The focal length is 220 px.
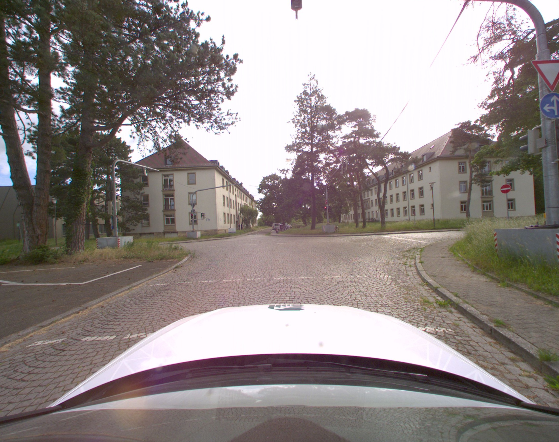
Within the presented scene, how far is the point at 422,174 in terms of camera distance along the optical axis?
4330cm

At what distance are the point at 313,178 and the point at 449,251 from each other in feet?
88.6

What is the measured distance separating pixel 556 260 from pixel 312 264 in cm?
558

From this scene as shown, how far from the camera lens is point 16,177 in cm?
1014

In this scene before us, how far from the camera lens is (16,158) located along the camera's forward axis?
33.4 ft

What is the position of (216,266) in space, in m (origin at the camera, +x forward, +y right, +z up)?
(8.29, -2.39, -1.72)

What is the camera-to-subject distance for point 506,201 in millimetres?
37907

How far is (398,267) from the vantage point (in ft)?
23.0

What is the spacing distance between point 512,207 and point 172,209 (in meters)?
60.5

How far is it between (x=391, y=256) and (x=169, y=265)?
915cm

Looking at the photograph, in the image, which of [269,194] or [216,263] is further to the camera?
[269,194]

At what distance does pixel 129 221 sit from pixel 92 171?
76.6 feet

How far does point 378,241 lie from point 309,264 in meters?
9.50

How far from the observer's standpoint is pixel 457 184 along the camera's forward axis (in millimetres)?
38001

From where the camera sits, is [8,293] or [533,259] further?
[8,293]

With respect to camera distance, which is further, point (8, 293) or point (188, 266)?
point (188, 266)

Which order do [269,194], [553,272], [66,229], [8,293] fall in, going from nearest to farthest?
[553,272] → [8,293] → [66,229] → [269,194]

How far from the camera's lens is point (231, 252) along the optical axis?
41.1 feet

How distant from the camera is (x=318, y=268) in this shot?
23.8ft

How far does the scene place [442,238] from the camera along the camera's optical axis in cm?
1584

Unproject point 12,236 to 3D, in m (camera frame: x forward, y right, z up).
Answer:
(38.37, -46.37, -2.74)

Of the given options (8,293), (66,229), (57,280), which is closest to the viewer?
(8,293)

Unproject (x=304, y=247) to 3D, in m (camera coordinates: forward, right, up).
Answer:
(13.51, 1.54, -1.63)
